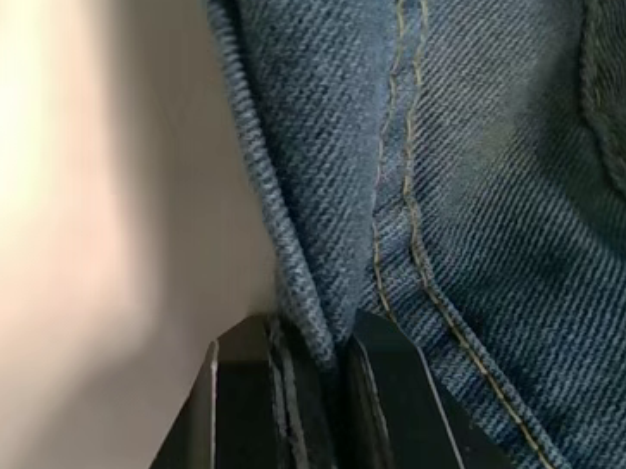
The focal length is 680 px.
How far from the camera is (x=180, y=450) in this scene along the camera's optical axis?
64 mm

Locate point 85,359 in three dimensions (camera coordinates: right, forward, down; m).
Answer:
(-0.031, 0.087, 0.017)

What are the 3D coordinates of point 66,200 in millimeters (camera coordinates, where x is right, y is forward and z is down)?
(-32, 84, -4)

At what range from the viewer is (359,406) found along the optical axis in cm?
7.1

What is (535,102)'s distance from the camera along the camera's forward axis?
113 millimetres

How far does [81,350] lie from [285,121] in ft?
0.14

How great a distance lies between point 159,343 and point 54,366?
14 millimetres

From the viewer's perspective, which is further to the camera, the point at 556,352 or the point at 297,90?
the point at 556,352

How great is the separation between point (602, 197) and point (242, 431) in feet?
0.25

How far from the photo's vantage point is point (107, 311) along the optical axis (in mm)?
88

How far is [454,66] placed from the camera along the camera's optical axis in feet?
0.34

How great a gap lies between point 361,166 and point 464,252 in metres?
0.04

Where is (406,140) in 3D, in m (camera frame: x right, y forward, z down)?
(0.013, 0.099, -0.014)

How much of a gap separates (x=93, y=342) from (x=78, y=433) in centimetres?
1.3

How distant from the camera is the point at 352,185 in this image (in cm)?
7.6

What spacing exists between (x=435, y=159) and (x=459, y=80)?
0.01 m

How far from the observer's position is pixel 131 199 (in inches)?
3.46

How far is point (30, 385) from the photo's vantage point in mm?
84

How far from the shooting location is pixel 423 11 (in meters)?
0.10

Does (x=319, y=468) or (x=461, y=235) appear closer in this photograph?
(x=319, y=468)

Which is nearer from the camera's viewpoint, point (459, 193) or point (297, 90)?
point (297, 90)
